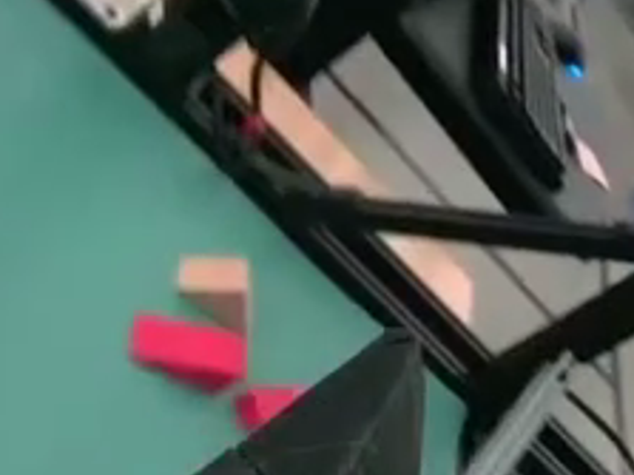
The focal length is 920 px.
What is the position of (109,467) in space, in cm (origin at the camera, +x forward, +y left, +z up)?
(47.8, 9.8, -11.2)

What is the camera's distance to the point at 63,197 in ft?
1.82

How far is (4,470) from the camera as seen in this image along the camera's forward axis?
43.7cm

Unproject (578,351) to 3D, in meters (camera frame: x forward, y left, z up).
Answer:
(0.698, -0.204, -0.089)

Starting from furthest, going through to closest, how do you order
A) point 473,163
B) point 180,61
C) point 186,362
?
1. point 473,163
2. point 180,61
3. point 186,362

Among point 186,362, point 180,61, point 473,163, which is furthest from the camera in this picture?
point 473,163

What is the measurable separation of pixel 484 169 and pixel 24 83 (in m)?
0.57

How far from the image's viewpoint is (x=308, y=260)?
713 millimetres

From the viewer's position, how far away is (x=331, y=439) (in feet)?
0.25

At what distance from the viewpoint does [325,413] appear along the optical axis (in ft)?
0.27

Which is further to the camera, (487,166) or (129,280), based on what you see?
(487,166)

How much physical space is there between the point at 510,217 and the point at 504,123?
0.34 metres

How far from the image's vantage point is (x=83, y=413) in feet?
1.59

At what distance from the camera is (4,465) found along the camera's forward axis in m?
0.44

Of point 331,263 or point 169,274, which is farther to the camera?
point 331,263

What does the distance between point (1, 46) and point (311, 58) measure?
1.746 ft

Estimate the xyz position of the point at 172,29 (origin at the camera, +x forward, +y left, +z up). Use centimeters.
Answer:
(65.4, 9.6, 14.3)

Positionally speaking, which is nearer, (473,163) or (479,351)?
(479,351)

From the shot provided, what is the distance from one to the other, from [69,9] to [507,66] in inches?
21.42

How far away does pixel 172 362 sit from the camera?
0.53 metres

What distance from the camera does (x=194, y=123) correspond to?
680 mm

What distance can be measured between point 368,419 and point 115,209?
1.702 feet

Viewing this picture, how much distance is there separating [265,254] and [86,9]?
0.21 meters
